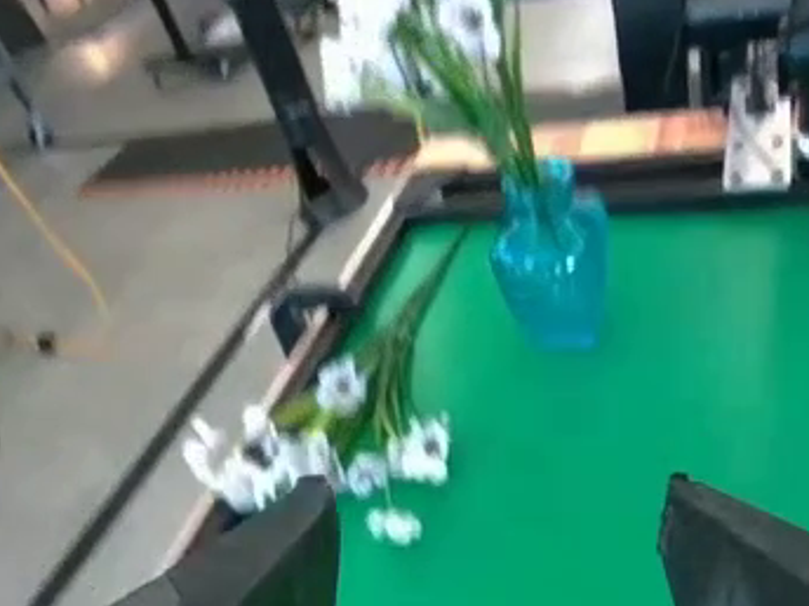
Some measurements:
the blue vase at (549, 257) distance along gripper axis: 38.3cm
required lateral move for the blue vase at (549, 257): Right
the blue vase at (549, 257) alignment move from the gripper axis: Right 5.9cm, then down 3.7cm
